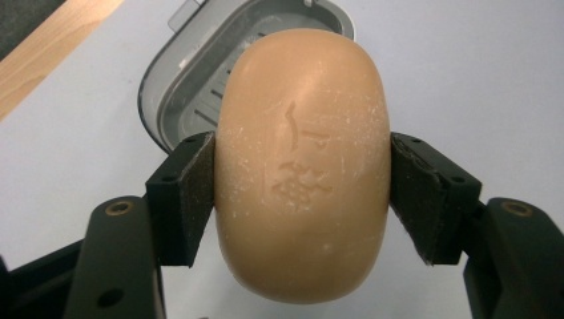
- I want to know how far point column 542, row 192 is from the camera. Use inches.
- The depth is 7.4 in.
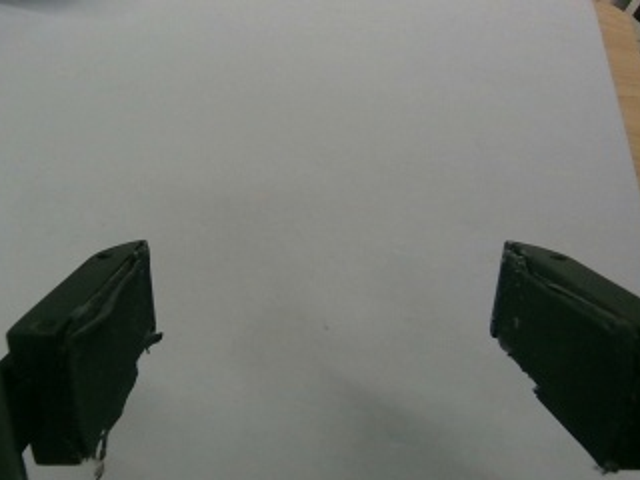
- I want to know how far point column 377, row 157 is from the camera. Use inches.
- The depth is 7.9 in.
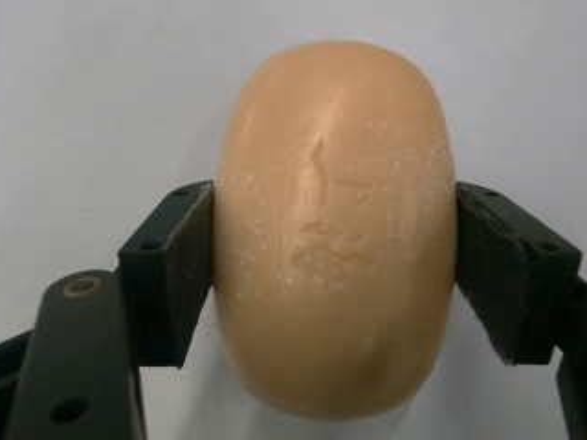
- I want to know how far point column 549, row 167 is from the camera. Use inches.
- The depth is 4.9 in.
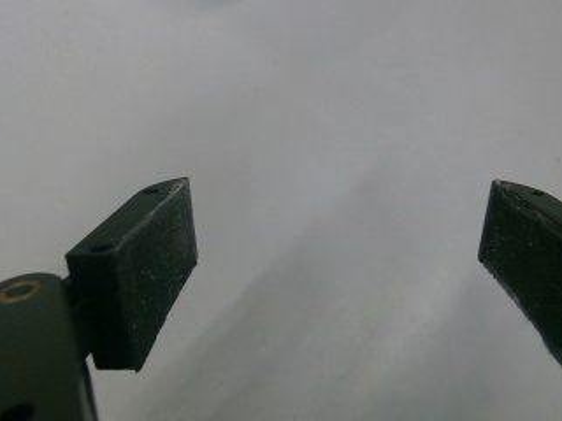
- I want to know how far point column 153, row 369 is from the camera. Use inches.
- The depth is 5.6 in.
